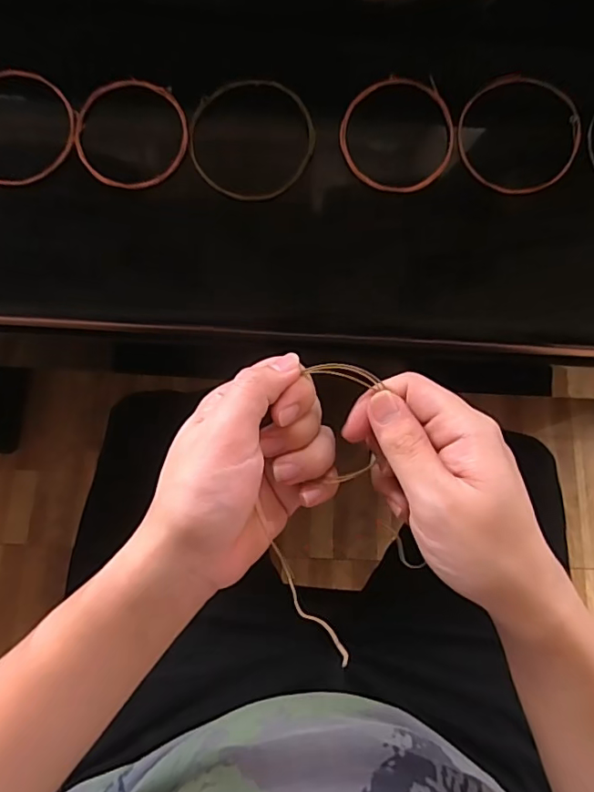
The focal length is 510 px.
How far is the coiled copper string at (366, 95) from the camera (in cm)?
31.7
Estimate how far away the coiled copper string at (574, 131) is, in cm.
32.1
